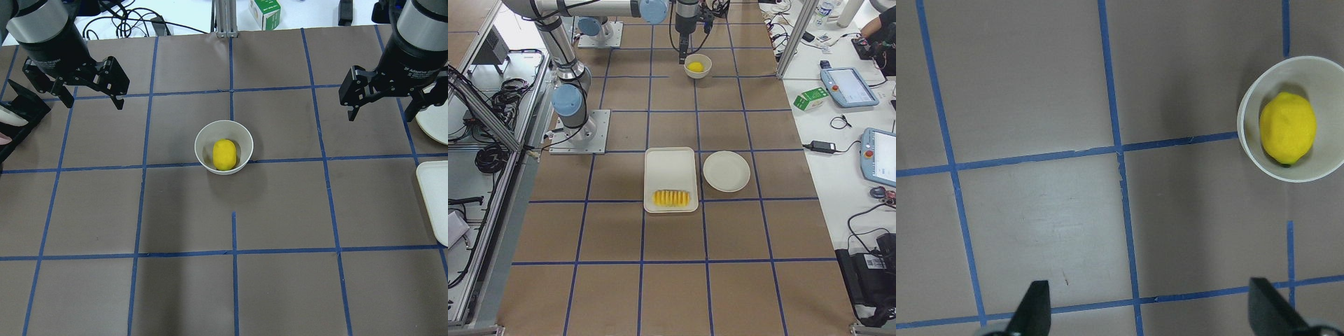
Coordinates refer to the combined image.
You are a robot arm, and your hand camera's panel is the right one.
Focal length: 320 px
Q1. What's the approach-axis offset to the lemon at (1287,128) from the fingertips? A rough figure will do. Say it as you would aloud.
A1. Twenty-five centimetres

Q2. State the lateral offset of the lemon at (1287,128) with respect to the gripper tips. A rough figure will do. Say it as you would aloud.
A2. Right: nineteen centimetres

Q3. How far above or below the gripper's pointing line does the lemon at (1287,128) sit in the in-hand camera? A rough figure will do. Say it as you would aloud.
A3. Up: eight centimetres

